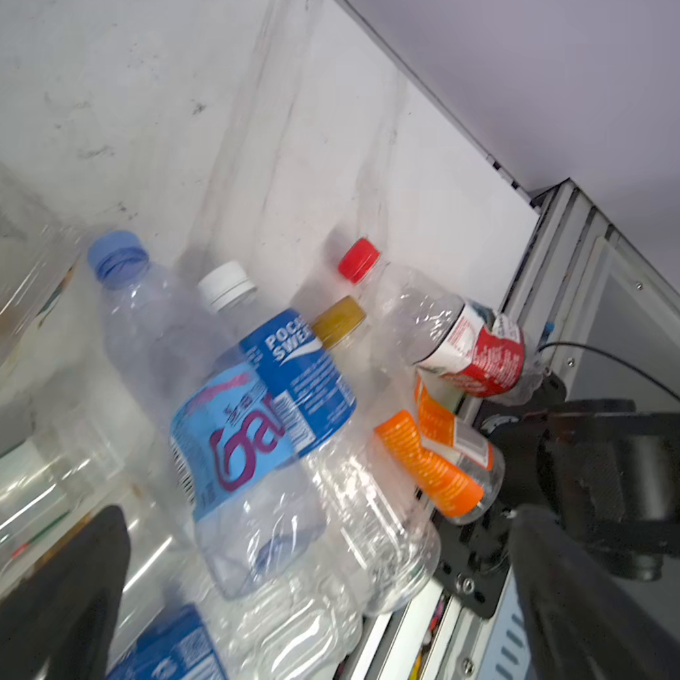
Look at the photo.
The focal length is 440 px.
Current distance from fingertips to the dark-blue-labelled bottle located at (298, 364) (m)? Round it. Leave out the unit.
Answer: 0.16
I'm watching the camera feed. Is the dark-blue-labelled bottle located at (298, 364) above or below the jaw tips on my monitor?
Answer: above
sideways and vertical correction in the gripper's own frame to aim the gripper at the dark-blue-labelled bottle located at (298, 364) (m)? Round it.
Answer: left by 0.01, then down by 0.07
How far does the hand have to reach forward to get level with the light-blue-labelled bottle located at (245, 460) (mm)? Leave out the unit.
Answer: 83
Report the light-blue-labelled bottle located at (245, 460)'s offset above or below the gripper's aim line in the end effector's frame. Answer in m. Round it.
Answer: down by 0.07
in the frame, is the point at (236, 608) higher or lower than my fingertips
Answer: lower
